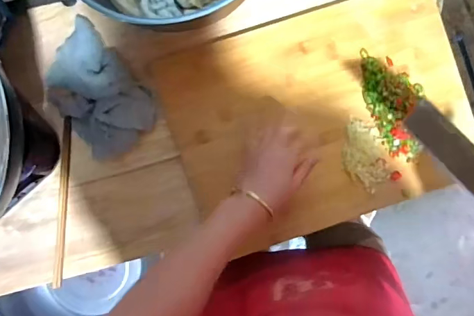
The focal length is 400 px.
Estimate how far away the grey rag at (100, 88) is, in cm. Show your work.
Opposite edges: (58, 48), (137, 143)
True size ≈ 18.7 cm
Apparent size = √((137 − 58)² + (143 − 48)²) = 124 px
Distance = focal length × true size / apparent size = 400 × 18.7 / 124 = 60.3 cm
